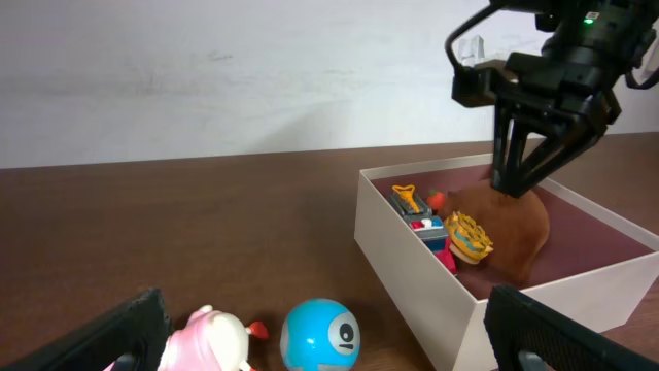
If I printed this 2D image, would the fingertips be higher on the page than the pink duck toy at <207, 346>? yep
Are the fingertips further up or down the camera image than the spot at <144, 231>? down
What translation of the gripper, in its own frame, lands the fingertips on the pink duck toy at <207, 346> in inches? left 3.3, then down 5.0, then forward 3.3
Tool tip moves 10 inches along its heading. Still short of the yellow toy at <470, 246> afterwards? nope
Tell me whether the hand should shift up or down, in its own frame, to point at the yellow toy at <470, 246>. down
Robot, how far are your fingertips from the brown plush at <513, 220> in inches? 11.6
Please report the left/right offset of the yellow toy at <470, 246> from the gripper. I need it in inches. right 5.2
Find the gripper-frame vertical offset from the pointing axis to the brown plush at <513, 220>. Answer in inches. down 4.0
